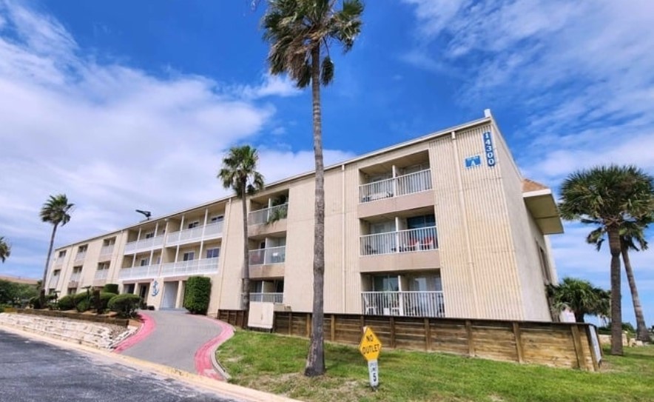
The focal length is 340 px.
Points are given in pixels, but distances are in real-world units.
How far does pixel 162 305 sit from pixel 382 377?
2719 centimetres

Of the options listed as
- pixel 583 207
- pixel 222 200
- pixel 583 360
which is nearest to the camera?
pixel 583 360

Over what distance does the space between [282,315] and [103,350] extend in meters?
7.69

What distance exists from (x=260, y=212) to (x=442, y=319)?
1572 cm

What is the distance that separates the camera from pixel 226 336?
15.9 metres

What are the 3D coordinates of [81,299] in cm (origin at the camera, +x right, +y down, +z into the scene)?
(-1547, 621, 2158)

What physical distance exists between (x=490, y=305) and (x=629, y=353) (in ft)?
27.9

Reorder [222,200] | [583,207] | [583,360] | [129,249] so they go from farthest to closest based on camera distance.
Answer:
[129,249] > [222,200] > [583,207] > [583,360]

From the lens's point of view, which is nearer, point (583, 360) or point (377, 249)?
point (583, 360)

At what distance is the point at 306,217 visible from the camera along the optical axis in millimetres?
21531

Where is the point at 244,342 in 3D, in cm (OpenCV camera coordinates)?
(-339, 581, 1406)

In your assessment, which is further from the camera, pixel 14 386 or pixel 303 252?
pixel 303 252

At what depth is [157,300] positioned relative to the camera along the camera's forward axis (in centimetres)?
3047

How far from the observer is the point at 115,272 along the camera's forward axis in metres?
38.1

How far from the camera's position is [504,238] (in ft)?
46.5

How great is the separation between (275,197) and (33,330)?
56.3 ft

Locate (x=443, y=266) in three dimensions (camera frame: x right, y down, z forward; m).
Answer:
(5.30, 3.00, 15.56)

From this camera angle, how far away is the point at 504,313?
44.4 ft

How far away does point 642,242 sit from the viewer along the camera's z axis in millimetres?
26328

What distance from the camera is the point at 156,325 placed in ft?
59.0

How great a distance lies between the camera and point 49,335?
1933 centimetres

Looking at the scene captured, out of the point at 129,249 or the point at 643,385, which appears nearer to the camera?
the point at 643,385

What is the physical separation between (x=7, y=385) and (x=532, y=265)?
19559 millimetres
